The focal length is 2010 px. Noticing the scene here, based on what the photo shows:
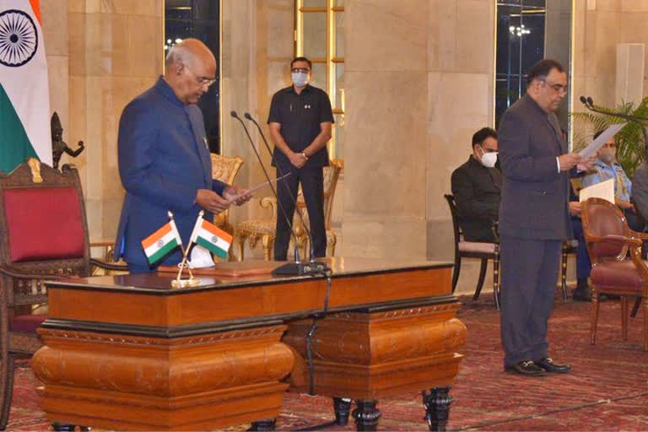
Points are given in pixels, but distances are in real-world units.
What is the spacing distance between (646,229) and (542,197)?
4764mm

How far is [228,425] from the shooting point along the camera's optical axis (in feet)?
22.5

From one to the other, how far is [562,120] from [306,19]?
3.25 metres

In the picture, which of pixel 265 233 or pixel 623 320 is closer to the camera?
pixel 623 320

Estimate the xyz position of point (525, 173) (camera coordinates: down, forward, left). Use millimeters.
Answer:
(-238, 11199, -1122)

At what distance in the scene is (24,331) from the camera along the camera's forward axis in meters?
8.93

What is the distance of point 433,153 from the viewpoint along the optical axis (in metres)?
17.3

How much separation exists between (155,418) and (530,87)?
209 inches

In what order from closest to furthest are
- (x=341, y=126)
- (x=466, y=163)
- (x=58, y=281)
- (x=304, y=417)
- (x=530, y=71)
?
1. (x=58, y=281)
2. (x=304, y=417)
3. (x=530, y=71)
4. (x=466, y=163)
5. (x=341, y=126)

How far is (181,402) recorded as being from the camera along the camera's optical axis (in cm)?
660

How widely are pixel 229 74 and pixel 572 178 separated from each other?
4.56 m

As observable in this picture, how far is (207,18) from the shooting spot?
826 inches

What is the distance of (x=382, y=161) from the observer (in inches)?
683

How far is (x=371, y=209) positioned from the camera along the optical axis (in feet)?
57.3

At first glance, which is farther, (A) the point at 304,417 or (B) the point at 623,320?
(B) the point at 623,320

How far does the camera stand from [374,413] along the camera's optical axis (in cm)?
781

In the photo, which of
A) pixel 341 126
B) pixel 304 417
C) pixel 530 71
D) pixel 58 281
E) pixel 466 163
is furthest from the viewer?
pixel 341 126

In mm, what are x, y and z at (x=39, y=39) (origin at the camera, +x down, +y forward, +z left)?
(-1113, 12643, 1793)

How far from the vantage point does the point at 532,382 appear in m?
11.0

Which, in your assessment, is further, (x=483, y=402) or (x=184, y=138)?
(x=483, y=402)

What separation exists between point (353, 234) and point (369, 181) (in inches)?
19.1

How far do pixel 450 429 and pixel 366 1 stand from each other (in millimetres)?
8787

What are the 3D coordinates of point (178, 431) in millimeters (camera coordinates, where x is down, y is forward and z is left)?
(707, 6582, 477)
